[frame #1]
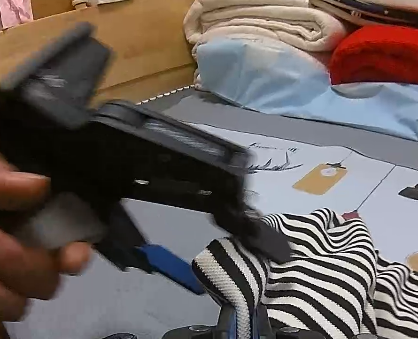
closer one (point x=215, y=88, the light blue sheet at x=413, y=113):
the light blue sheet at x=413, y=113
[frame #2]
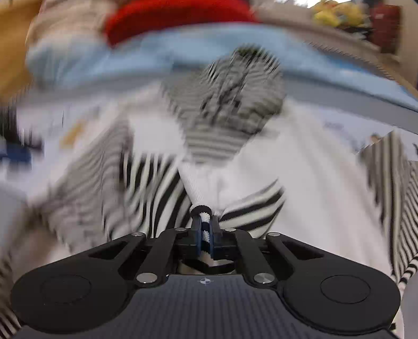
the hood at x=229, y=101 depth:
0.324 meters
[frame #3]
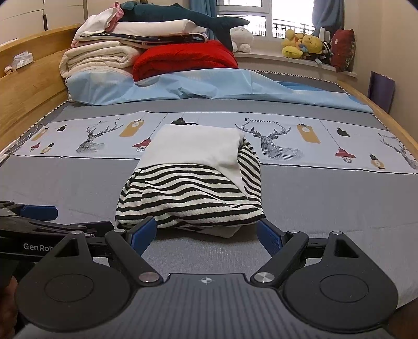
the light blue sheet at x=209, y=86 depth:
0.846 meters
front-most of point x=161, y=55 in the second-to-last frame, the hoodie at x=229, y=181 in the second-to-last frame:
the hoodie at x=229, y=181 in the second-to-last frame
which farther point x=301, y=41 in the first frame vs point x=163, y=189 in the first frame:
point x=301, y=41 in the first frame
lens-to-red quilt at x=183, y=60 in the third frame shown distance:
0.832 meters
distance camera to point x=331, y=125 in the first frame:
0.849 meters
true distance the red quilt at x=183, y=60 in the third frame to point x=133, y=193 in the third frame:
0.788 meters
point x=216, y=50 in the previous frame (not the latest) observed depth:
0.500 meters
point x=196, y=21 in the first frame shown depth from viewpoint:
1.277 meters
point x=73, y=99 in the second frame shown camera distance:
0.476 meters
